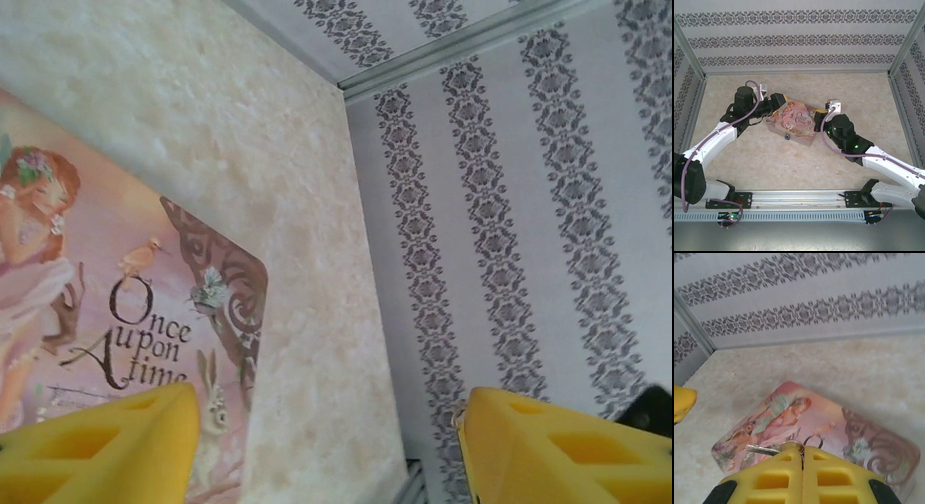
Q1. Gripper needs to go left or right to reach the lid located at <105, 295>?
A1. left

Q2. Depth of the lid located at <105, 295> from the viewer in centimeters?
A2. 21.4 centimetres

